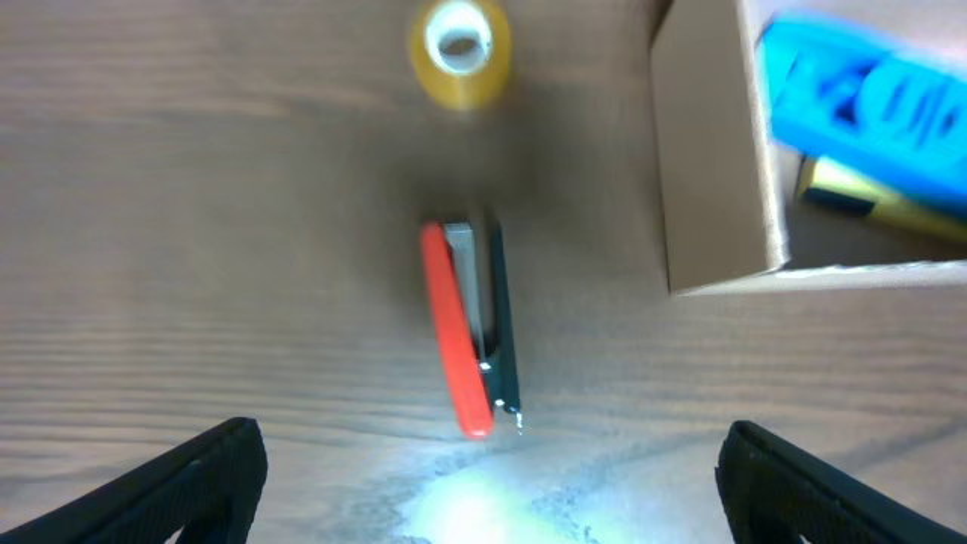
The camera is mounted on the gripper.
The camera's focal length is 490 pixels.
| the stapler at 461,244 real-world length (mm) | 102 |
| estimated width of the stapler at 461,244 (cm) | 3.6 |
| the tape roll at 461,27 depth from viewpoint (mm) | 251 |
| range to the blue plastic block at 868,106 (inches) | 8.5 |
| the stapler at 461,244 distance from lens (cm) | 24.2 |
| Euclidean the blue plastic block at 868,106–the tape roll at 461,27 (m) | 0.192 |
